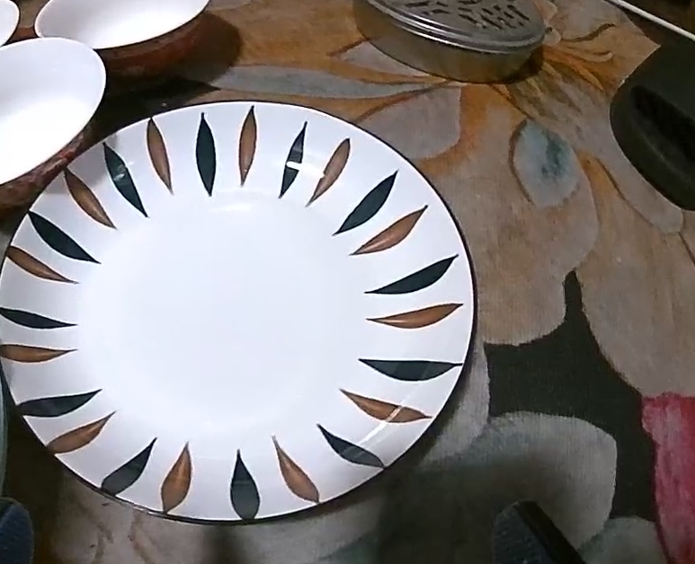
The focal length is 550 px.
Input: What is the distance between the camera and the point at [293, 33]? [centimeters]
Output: approximately 35.4 centimeters
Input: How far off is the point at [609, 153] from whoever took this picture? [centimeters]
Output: approximately 33.6 centimeters
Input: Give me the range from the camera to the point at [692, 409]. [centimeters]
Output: approximately 24.8 centimeters
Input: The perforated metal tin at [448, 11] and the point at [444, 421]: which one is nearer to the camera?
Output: the point at [444, 421]
